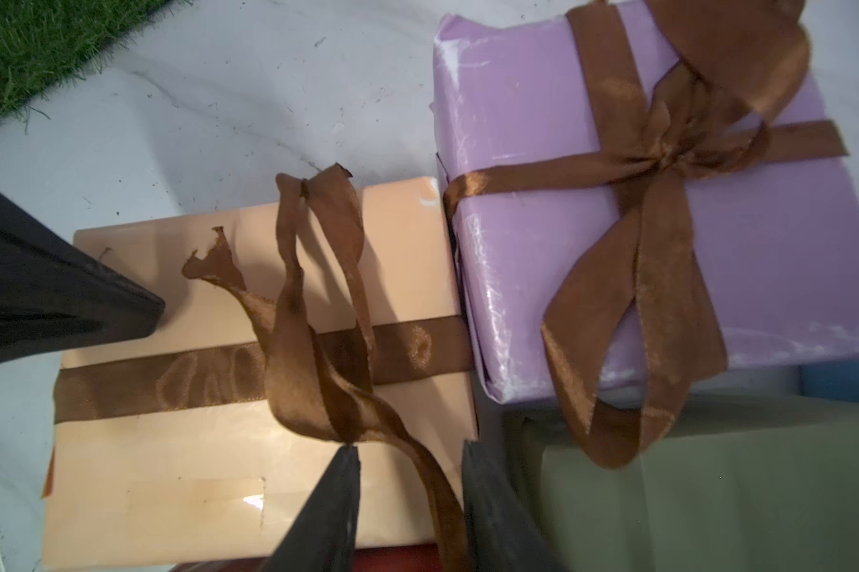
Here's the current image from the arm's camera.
Operator: is the brown ribbon bow near (741, 44) on the gripper's right side
Robot: Yes
Operator: By how much should the gripper move forward to bring its tips level with the lilac box near (782, 233)? In inches, please.
Robot: 1.5 in
Operator: In the wrist view, how should the gripper be shifted to sit in line with the lilac box near (782, 233)? In inches, please.
Robot: Right: 4.8 in, then up: 2.1 in
